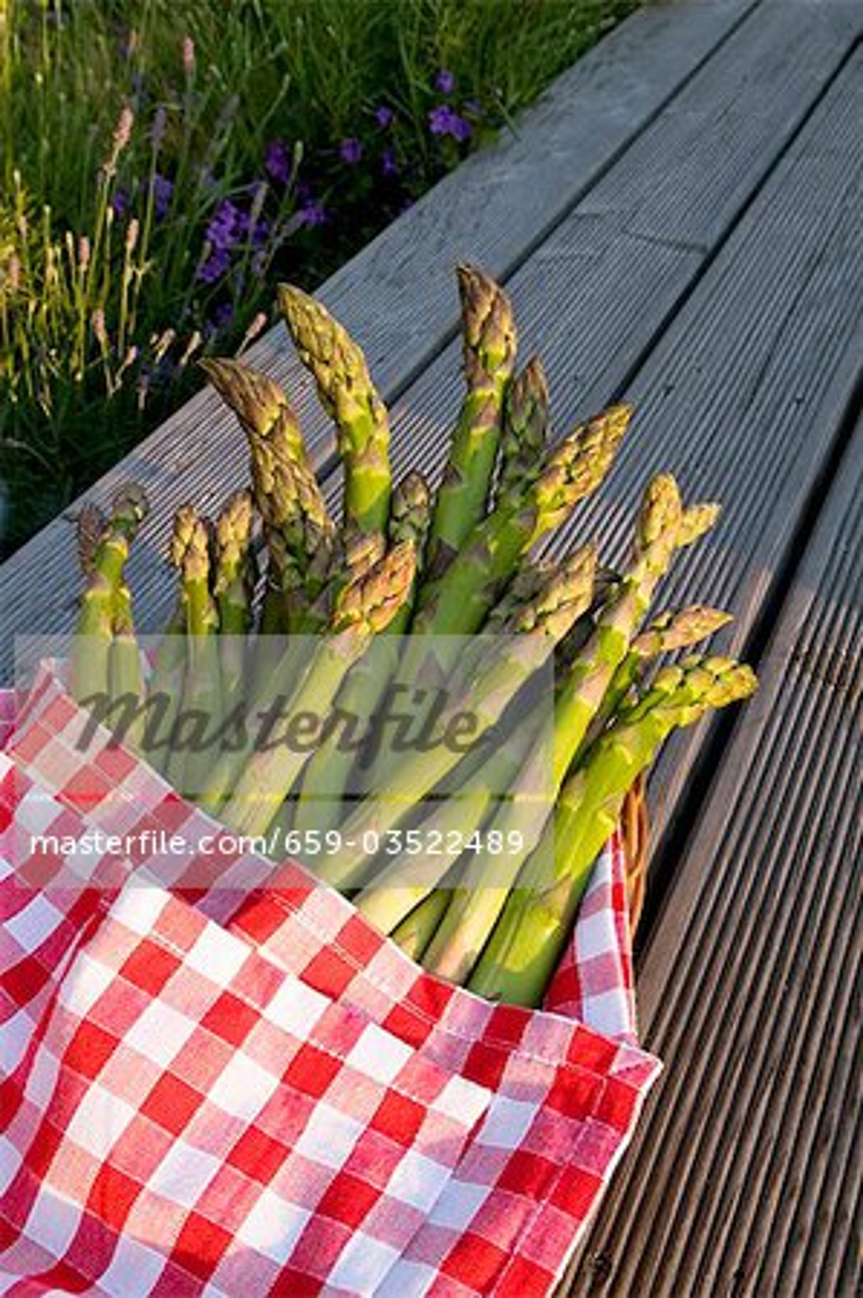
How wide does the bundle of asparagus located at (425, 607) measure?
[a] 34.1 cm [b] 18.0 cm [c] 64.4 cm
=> b
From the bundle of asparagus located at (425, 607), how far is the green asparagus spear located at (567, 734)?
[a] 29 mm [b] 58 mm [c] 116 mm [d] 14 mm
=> b
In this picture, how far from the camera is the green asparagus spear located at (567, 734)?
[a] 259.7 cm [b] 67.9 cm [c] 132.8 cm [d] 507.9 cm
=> b
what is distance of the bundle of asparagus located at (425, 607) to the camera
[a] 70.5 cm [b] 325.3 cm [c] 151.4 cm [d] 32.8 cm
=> a
